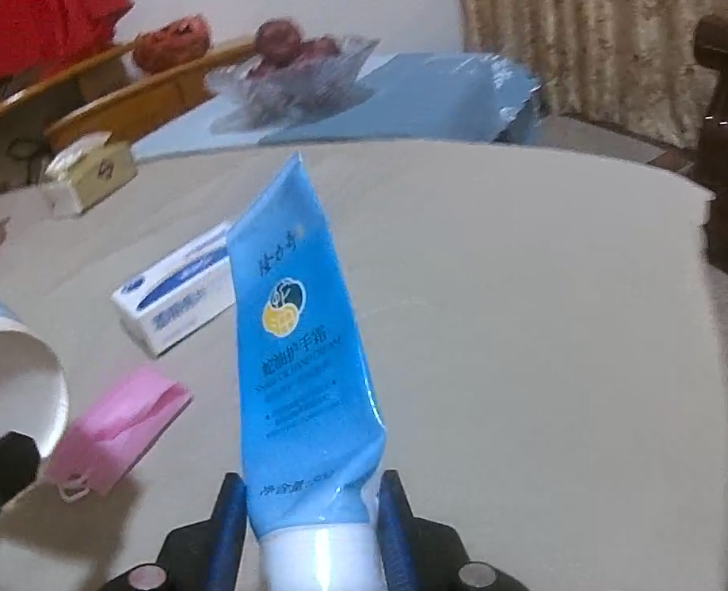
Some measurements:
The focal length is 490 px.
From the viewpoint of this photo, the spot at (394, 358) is 25.3 cm away.
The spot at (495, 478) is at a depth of 18.7 cm.
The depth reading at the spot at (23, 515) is 19.5 cm.
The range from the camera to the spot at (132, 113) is 119.1 cm.
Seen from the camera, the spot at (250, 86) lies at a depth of 60.0 cm.
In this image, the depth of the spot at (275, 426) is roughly 11.9 cm.
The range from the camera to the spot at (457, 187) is 40.2 cm.
